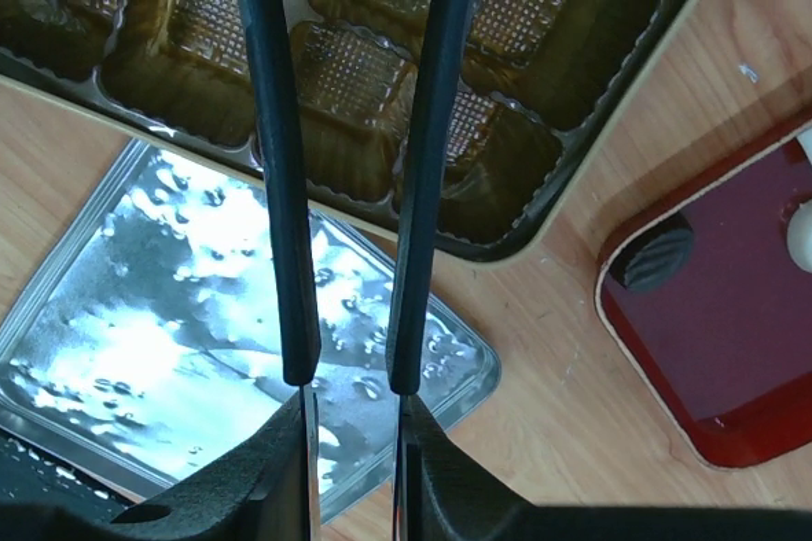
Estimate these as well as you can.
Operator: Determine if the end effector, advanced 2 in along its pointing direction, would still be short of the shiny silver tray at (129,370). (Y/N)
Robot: Y
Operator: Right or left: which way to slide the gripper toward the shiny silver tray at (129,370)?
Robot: left
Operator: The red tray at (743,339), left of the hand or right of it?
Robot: right
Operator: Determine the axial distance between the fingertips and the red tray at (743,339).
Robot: 0.095 m
